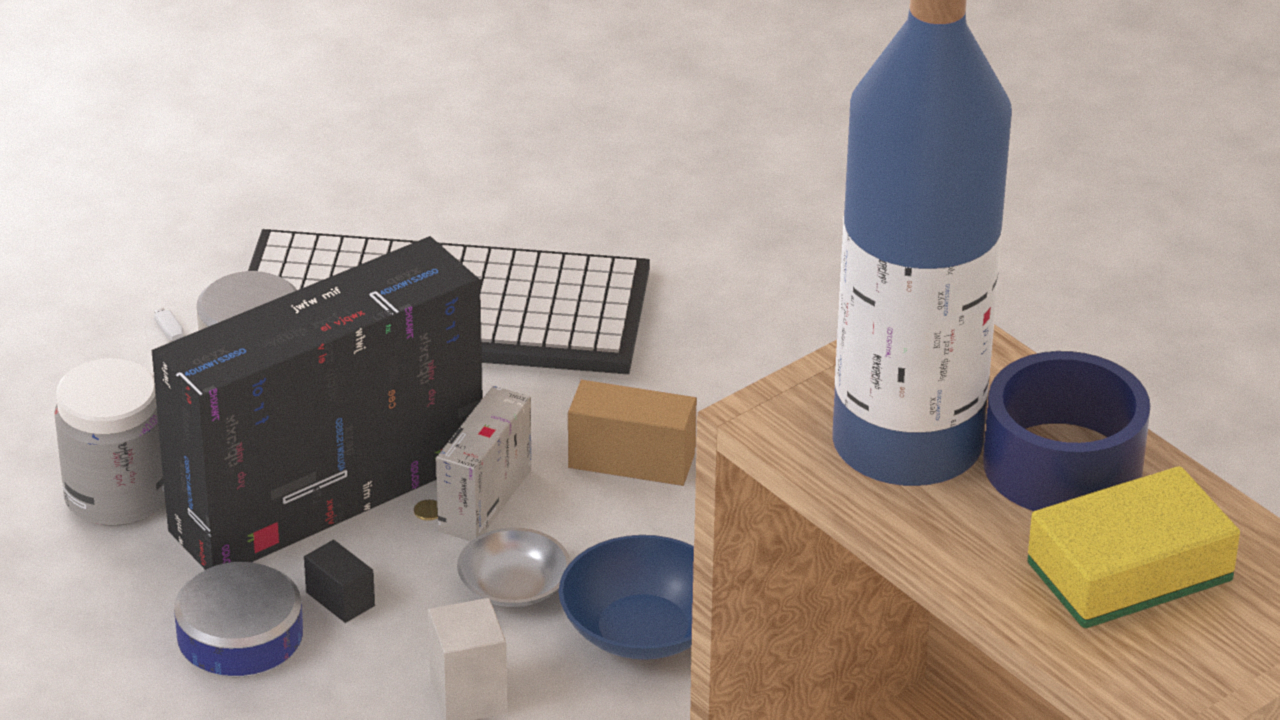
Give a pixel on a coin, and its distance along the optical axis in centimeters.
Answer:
(426,510), 259.8 centimeters

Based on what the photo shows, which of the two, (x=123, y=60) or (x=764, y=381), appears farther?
(x=123, y=60)

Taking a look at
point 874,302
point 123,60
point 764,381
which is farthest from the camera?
point 123,60

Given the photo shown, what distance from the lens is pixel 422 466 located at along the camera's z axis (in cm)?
261.0

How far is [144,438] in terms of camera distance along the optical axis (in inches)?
100.16

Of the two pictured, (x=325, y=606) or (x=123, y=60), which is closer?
(x=325, y=606)

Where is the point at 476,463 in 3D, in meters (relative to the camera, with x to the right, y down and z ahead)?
(-0.112, 0.071, 2.536)

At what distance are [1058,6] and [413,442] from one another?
2.696ft

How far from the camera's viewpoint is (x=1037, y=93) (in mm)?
3021

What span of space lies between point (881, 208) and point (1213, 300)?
85.5 centimetres

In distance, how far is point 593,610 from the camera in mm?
2509

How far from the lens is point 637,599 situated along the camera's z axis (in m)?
2.52

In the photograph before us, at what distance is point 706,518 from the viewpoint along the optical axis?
7.234 ft

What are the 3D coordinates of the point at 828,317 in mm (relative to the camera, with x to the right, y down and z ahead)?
(142, -32, 2782)

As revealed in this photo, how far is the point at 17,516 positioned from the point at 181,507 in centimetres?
13.2

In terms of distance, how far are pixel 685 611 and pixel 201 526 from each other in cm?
33.6

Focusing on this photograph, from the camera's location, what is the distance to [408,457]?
259.7cm

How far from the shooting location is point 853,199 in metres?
2.02

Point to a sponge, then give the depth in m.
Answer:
(1132, 546), 2.018 m
